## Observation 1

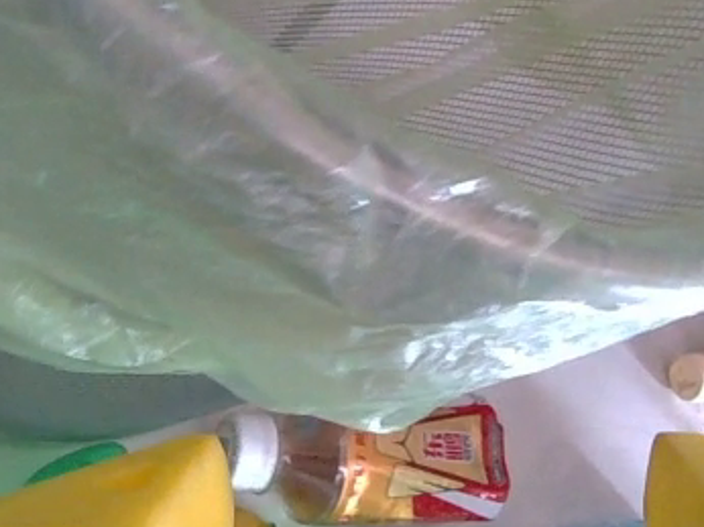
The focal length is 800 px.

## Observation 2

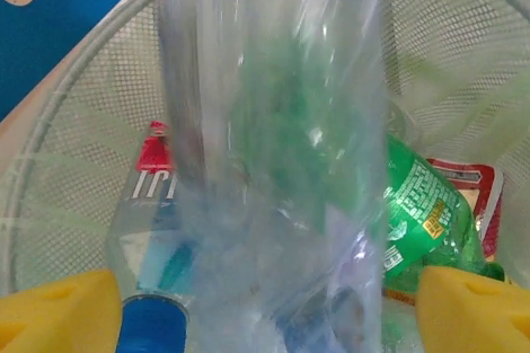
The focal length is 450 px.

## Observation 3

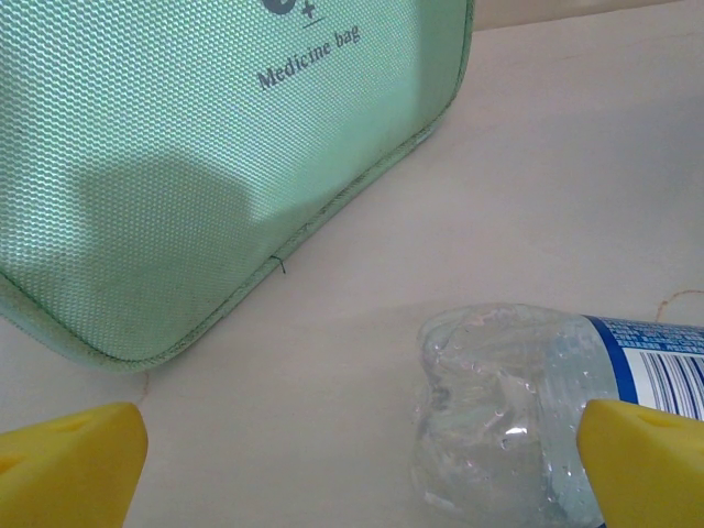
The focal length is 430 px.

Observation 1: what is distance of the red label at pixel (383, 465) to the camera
13.0 inches
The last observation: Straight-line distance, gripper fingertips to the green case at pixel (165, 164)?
3.9 inches
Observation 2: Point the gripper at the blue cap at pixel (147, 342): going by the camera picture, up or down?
Down
